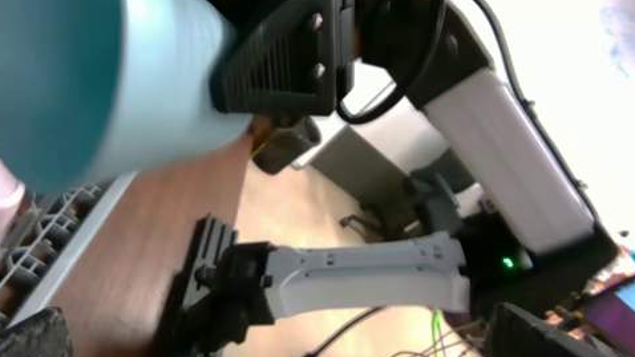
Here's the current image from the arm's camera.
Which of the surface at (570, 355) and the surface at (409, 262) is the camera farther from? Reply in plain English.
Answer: I'd go with the surface at (409, 262).
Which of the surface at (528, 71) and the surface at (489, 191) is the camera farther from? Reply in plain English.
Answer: I'd go with the surface at (528, 71).
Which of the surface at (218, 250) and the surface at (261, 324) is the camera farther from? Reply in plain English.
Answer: I'd go with the surface at (218, 250).
